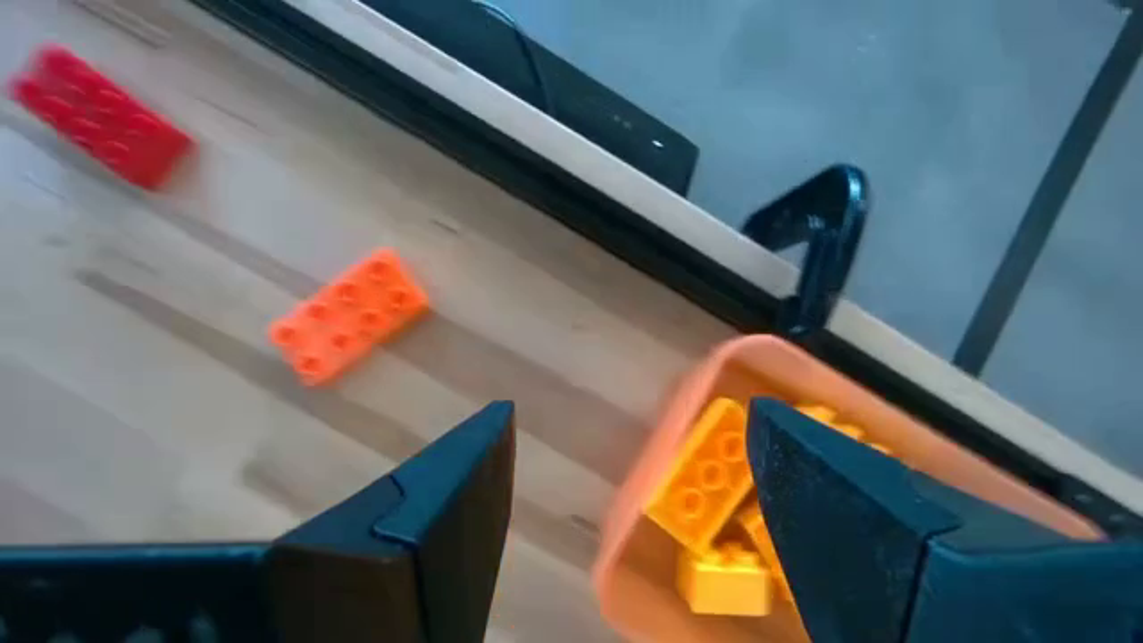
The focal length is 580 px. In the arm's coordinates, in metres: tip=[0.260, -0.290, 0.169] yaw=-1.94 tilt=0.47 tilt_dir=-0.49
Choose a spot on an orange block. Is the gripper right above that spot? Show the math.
Orange block: at (349, 313)
Spot straight below the gripper: (579, 398)
Offset right in the picture: about -0.107 m
Offset up in the picture: about 0.037 m
Picture right, in the arm's axes = (cos(yaw), sin(yaw)) = (cos(-1.94), sin(-1.94)) = (-0.361, -0.933)
Picture up, in the arm's axes = (-sin(yaw), cos(yaw)) = (0.933, -0.361)
Move = offset right * picture right + offset up * picture up = -0.107 * (-0.361, -0.933) + 0.037 * (0.933, -0.361) = (0.073, 0.086) m
Target = tip + move = (0.260, -0.290) + (0.073, 0.086) = (0.333, -0.204) m
Length of the move = sqrt(0.073^2 + 0.086^2) = 0.113 m
Lined up (within 0.02 m)? 0.113 >= 0.02, so no
